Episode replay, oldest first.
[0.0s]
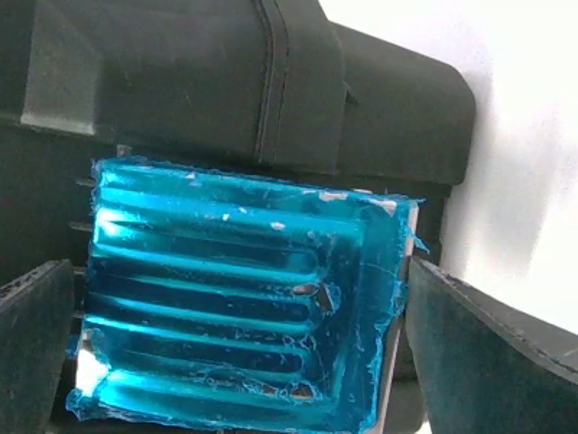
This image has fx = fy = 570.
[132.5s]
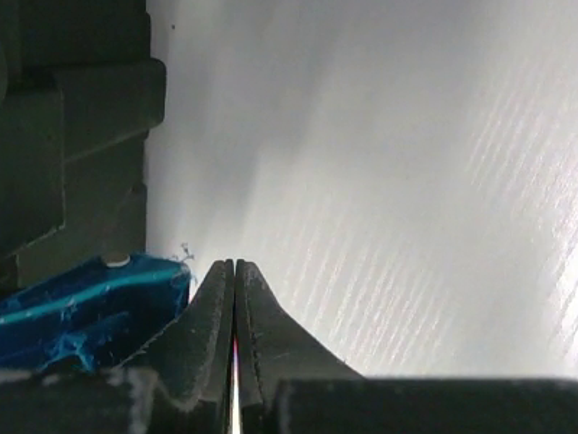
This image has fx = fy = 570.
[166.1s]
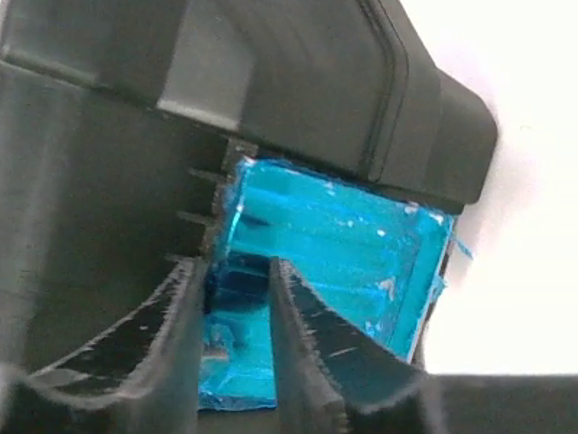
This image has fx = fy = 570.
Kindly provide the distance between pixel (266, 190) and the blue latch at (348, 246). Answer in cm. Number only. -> 3.3
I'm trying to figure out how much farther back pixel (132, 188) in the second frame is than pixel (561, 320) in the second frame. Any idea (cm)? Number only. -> 3.1
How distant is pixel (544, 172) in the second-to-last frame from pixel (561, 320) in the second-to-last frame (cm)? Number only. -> 4.3
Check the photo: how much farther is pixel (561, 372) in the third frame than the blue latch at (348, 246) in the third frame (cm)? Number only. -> 4.9
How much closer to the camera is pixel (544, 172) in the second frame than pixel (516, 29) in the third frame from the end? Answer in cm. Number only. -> 6.9
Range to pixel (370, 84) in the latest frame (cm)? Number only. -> 18.2
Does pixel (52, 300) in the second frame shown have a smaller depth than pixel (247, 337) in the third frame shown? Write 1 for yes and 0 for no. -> 1
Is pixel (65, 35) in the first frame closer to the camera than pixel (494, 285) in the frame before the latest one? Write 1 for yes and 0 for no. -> 1
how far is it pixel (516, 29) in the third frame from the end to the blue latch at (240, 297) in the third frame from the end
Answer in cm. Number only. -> 15.7
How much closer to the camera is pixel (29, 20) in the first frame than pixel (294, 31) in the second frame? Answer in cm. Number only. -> 2.8
